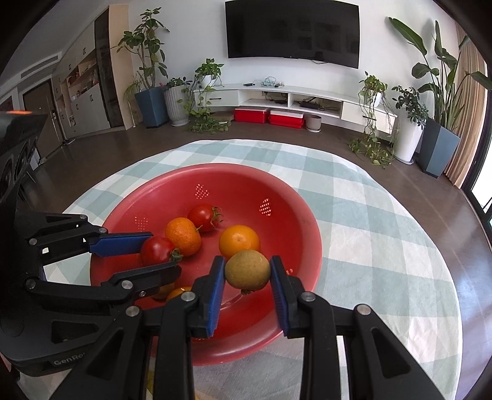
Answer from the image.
toward the kiwi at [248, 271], the camera-relative depth direction for the large orange at [238, 238]: closer
Pushing the kiwi to the red bowl at [251, 198] moves it, in depth from the camera, farther
Pushing the tomato at [204, 215] to the kiwi moves it, in depth from the camera, closer
Vertical direction in the photo, the kiwi to the red bowl at [251, 198]: up.
